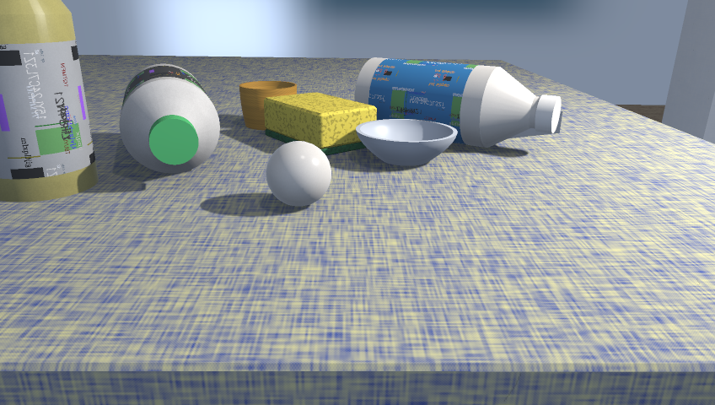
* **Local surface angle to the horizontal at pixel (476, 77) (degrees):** 37
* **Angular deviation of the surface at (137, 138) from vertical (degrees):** 6
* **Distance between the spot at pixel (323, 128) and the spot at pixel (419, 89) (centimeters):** 9
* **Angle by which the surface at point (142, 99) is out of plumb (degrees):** 40
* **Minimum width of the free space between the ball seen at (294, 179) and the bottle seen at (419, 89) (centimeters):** 15
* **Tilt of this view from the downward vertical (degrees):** 69
